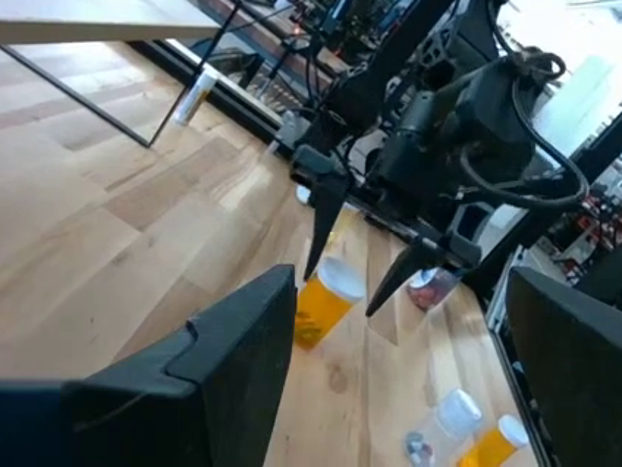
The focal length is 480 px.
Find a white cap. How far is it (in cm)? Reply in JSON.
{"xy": [458, 410], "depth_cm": 36.3}
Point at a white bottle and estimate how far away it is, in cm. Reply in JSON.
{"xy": [434, 439], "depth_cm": 37.4}
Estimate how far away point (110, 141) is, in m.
0.461
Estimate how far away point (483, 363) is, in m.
0.608
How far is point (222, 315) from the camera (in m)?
0.078
